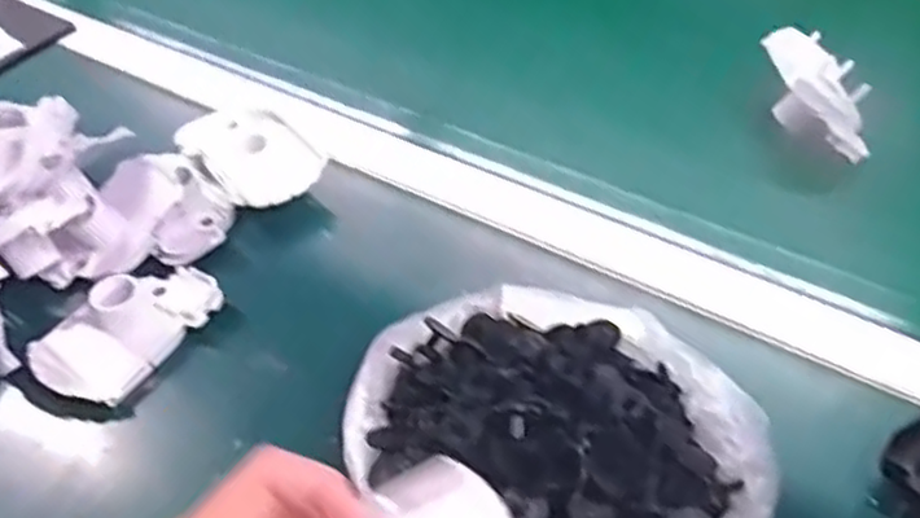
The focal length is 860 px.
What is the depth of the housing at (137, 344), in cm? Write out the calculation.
Edge pixels: (54, 391), (193, 267)
Real size ≈ 10.8 cm
Size in the image = √((193 - 54)² + (391 - 267)²) = 186 px
Depth = focal length × real size / size in the image = 860 × 10.8 / 186 = 49.9 cm
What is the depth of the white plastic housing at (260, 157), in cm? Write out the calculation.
Edge pixels: (212, 112), (298, 196)
Real size ≈ 8.1 cm
Size in the image = √((298 - 212)² + (196 - 112)²) = 120 px
Depth = focal length × real size / size in the image = 860 × 8.1 / 120 = 58.0 cm
